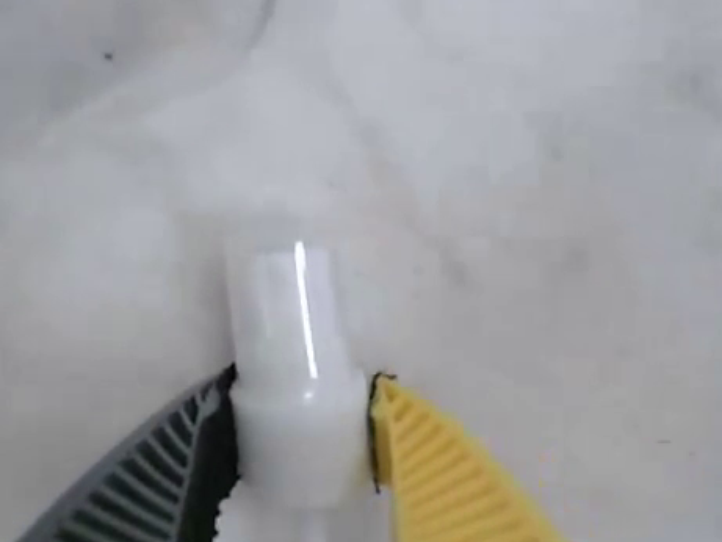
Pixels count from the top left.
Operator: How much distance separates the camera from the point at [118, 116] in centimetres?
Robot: 11.8
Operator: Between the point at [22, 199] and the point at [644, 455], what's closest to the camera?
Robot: point at [22, 199]
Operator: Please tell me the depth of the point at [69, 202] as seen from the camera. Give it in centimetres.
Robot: 12.0
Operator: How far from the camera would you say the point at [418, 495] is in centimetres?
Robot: 10.0
